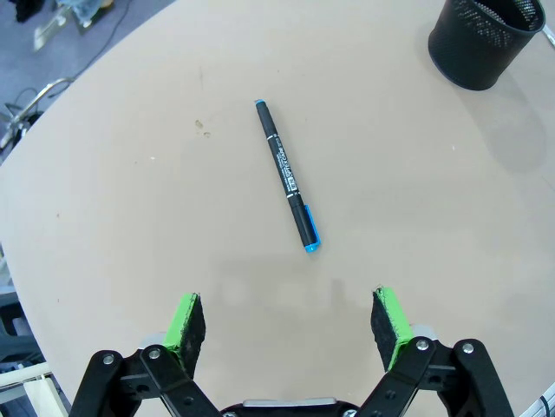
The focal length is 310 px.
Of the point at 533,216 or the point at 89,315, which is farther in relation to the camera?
the point at 89,315

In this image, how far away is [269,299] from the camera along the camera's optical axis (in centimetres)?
24.6

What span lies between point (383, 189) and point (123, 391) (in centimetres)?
22.3

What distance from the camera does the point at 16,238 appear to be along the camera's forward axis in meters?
0.298

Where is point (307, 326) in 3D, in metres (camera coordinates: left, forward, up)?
(-0.024, 0.240, -0.091)

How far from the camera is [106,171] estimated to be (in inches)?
11.13

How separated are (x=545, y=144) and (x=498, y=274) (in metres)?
0.140

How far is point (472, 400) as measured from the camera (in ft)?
0.220

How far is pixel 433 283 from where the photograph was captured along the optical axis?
228 mm

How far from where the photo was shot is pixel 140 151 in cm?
27.9

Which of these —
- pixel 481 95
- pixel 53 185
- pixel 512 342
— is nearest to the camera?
pixel 512 342

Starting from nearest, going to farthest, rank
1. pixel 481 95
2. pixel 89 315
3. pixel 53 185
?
1. pixel 481 95
2. pixel 89 315
3. pixel 53 185

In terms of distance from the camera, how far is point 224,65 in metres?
0.275

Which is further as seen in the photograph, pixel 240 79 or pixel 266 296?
pixel 240 79

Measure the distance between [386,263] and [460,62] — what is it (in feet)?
0.601

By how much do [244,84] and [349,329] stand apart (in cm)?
22.9

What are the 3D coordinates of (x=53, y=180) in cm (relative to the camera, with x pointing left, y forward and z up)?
(25.6, 29.5, 3.7)

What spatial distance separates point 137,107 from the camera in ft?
0.935

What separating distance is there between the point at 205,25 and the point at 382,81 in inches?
7.50

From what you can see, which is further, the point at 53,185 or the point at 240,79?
the point at 53,185

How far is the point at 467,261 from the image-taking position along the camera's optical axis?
0.738ft

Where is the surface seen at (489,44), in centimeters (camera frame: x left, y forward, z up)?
(-15.9, 17.3, 12.6)

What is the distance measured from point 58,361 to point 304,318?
0.958 ft
